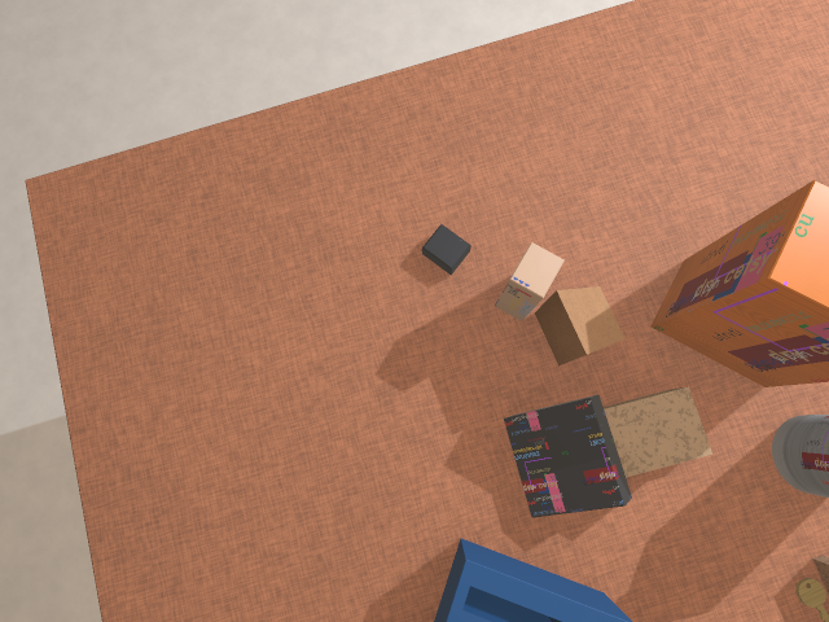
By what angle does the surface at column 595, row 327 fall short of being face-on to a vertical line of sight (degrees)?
54
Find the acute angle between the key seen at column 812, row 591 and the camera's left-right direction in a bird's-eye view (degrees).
66
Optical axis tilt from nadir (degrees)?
11
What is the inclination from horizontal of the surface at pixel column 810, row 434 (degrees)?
90
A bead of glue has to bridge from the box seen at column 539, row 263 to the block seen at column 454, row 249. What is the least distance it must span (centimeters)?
4.5
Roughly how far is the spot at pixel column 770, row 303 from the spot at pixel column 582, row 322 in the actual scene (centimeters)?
12.2
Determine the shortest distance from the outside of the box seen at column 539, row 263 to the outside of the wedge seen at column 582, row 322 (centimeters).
0.6
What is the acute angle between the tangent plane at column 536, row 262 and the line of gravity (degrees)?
90
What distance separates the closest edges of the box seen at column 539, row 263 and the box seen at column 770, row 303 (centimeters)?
10.3
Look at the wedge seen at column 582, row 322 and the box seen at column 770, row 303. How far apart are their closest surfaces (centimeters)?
2.5
